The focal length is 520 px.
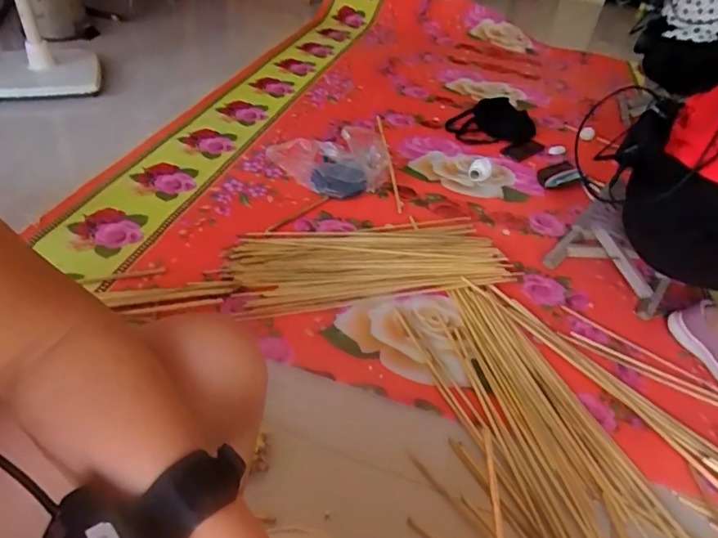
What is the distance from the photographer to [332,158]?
1.418m

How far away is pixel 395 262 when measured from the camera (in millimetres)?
1179

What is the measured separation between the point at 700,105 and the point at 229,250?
1021 millimetres

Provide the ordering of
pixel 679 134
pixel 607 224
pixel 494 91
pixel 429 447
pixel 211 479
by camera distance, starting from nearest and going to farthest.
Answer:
1. pixel 211 479
2. pixel 429 447
3. pixel 679 134
4. pixel 607 224
5. pixel 494 91

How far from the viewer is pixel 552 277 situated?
1.260 metres

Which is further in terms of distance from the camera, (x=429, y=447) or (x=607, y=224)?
(x=607, y=224)

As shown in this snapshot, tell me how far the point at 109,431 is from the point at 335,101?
168.6cm

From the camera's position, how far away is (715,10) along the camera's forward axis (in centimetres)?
164.8

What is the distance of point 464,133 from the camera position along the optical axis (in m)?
1.711

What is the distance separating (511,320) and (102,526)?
0.961 metres

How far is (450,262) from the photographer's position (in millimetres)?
1190

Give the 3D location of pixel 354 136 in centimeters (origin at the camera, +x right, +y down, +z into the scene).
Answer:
(-1.2, -35.5, 139.0)

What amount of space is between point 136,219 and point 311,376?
0.614 metres

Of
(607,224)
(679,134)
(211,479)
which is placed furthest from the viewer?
(607,224)

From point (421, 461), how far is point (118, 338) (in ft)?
2.086

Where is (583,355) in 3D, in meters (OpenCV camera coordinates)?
(0.463, 0.178, 1.066)

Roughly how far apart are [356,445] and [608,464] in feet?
1.405

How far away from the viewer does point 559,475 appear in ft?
2.800

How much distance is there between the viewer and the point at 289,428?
0.832 meters

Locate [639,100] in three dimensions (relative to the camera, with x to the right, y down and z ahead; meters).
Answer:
(1.068, -0.641, 1.972)

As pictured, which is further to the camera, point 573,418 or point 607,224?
point 607,224

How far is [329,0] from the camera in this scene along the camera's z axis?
2408 mm

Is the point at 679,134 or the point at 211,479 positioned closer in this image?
the point at 211,479
